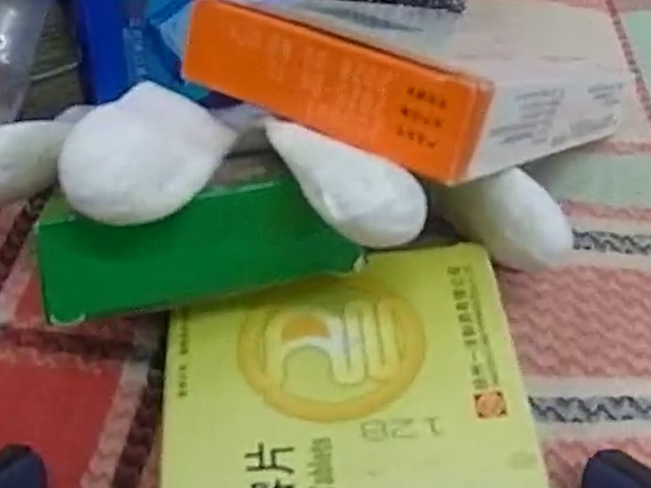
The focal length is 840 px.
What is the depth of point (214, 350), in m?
0.156
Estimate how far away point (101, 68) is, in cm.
20.7
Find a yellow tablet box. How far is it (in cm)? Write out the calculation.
Pixel: (355, 423)
Opposite edges: (156, 465), (546, 470)
Span in the image = √((546 − 156)² + (470 − 465)²) = 390 px
Real span ≈ 6.7 cm
Distance from the camera = focal length × real span ÷ span in the image = 840 × 6.7 ÷ 390 = 14.4 cm
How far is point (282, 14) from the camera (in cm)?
15.5
